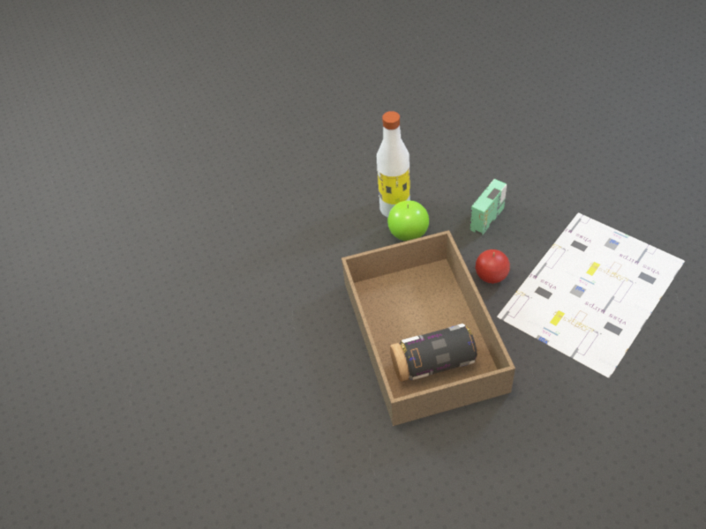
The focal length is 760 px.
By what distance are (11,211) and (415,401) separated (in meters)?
0.960

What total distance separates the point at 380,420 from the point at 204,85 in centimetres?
97.3

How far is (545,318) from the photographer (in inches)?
51.69

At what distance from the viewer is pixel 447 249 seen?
1377 millimetres

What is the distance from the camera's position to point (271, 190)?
1.559 meters

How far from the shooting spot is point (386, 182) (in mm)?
1411

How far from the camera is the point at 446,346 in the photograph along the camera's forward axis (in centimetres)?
121.5

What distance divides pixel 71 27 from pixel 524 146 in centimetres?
123.2

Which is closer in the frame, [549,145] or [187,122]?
[549,145]

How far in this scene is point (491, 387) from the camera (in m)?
1.198

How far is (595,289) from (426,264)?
0.991ft

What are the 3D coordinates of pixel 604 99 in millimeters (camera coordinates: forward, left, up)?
(1660, -552, 362)

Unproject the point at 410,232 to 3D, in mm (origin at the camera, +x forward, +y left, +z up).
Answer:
(1400, -107, 60)

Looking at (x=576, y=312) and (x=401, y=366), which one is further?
(x=576, y=312)

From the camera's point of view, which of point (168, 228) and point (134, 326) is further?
point (168, 228)

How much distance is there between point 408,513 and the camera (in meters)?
1.117

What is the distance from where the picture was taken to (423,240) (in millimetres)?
1349
